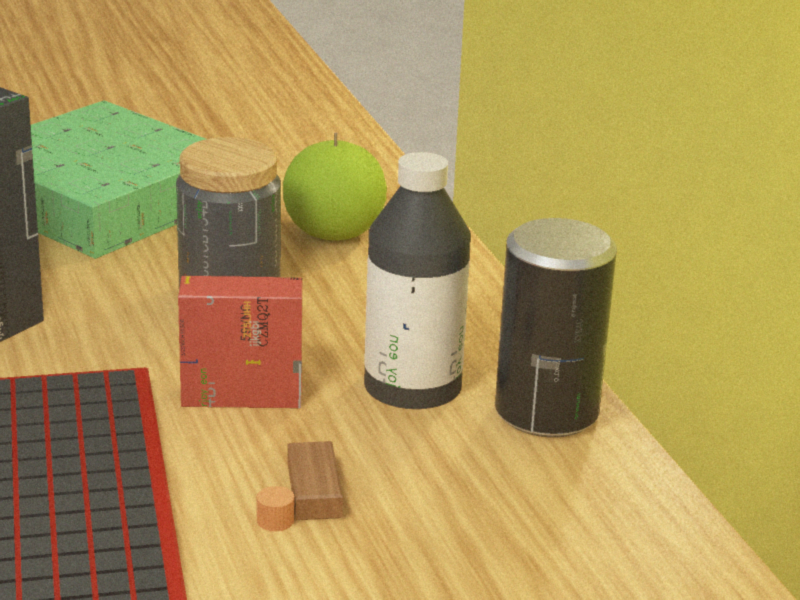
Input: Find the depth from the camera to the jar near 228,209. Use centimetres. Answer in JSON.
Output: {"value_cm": 112.3}
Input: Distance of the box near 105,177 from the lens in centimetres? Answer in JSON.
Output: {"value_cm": 126.8}
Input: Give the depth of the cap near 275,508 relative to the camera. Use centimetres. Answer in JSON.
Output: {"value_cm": 94.3}
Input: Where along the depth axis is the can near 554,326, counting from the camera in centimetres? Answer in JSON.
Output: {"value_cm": 100.9}
